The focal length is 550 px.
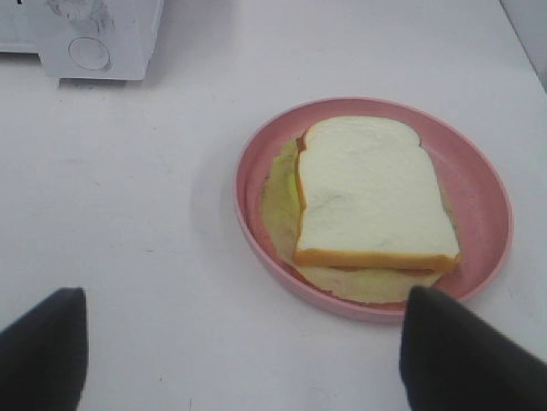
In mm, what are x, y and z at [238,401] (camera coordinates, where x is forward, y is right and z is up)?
(355, -22, -124)

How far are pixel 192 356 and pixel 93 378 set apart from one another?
64mm

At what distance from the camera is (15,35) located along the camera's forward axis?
498 mm

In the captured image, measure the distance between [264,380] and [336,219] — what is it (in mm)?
118

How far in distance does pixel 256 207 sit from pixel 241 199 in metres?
0.017

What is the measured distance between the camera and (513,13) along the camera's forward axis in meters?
0.641

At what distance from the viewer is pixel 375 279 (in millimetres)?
389

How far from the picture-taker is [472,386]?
0.094 m

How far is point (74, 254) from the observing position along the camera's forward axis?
41.2 centimetres

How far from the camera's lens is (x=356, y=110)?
494mm

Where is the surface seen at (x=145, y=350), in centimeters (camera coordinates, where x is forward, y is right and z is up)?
(37.1, -8.6, -9.7)

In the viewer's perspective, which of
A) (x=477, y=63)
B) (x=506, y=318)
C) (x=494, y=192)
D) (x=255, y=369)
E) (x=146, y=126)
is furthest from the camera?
(x=477, y=63)

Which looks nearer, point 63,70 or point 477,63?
point 63,70

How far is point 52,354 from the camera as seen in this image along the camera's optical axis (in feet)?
0.319

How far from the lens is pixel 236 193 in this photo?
1.365ft

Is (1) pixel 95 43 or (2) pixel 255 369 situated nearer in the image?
(2) pixel 255 369

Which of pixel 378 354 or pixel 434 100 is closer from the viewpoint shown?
pixel 378 354

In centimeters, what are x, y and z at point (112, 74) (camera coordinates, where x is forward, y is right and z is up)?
(50.3, -15.0, 12.2)

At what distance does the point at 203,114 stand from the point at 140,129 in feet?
0.200

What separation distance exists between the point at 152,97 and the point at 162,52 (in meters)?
0.070

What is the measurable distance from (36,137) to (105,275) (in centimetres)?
16.2

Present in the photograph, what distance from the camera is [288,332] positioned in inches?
15.19

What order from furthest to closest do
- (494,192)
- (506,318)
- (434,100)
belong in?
(434,100)
(494,192)
(506,318)
